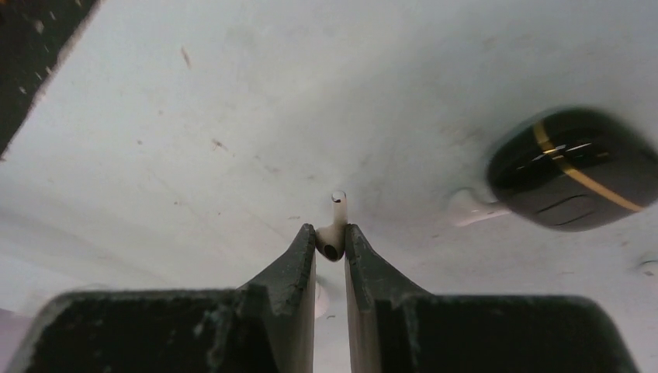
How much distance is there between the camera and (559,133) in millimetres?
103

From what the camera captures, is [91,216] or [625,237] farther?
[91,216]

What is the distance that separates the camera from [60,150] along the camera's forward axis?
15.5 cm

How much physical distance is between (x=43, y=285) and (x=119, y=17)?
349 millimetres

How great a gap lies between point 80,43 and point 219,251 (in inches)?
5.68

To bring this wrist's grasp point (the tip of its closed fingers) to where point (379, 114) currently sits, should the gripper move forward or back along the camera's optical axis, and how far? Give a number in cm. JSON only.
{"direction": "back", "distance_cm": 3.0}

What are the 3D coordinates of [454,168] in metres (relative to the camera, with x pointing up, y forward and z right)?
(0.008, 0.137, 0.050)

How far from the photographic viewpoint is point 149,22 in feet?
0.33

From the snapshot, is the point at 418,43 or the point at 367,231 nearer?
the point at 418,43

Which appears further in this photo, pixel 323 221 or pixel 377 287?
pixel 323 221

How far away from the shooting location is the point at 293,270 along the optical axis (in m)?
0.09

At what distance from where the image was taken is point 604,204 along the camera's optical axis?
0.359ft

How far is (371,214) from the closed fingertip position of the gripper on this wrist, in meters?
0.03

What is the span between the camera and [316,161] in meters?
0.14

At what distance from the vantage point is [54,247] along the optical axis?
0.25 m

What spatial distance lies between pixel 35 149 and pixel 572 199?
22.5cm

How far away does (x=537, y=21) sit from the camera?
0.09 m

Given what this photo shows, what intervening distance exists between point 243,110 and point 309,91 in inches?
1.09

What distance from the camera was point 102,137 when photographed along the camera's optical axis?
145 millimetres

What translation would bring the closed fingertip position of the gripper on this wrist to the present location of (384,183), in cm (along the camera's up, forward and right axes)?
(1.9, 0.0, 2.4)

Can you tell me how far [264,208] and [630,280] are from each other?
0.715ft

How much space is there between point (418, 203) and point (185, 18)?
0.12 metres

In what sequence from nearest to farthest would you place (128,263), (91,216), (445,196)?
(445,196)
(91,216)
(128,263)

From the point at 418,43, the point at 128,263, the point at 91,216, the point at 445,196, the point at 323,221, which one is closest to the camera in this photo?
the point at 418,43

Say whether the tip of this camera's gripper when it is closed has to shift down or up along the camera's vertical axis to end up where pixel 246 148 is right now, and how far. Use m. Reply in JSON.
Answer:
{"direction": "up", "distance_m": 0.034}

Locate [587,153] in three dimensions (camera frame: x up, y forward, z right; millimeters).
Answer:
(10, 99, 76)

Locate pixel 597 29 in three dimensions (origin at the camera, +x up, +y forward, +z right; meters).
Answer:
(0.042, 0.089, 0.072)
